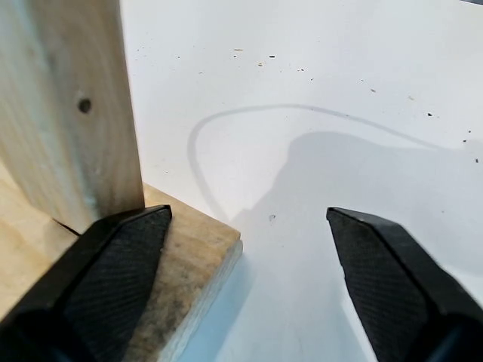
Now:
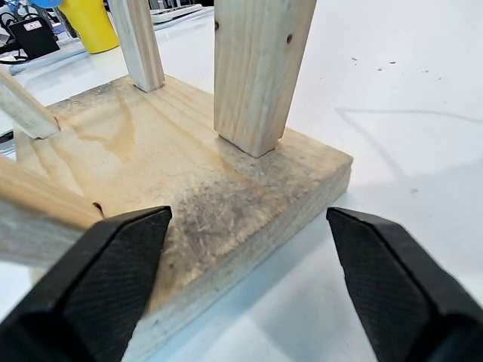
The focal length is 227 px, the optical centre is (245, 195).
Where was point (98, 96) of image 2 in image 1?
out of view
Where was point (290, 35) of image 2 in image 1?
moved
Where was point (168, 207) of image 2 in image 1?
on the gripper
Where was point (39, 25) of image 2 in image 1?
out of view
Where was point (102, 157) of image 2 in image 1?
out of view
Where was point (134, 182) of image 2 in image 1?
out of view
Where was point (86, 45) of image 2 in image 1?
out of view
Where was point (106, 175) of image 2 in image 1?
out of view
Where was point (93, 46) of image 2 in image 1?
out of view
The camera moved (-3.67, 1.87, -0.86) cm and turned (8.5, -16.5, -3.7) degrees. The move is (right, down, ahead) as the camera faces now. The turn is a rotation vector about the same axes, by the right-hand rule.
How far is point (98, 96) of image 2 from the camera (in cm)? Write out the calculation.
Match in image 1: out of view, so can't triangulate
Depth by eye ≈ 21.9 cm
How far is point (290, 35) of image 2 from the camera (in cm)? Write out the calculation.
Match in image 1: it moved, so can't triangulate
Depth by eye ≈ 10.0 cm
